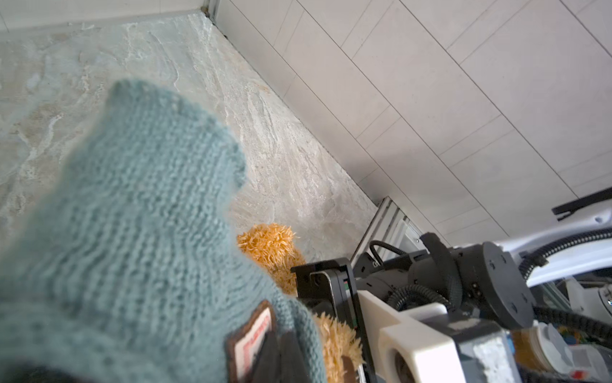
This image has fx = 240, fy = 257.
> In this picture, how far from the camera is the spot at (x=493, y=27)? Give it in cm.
47.5 cm.
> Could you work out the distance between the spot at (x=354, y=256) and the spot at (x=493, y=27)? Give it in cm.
47.0 cm.
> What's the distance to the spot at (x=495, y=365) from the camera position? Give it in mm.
105 mm.
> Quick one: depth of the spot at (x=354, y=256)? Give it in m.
0.569 m.
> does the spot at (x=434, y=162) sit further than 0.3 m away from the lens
Yes.
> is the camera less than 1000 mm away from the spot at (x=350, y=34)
Yes.
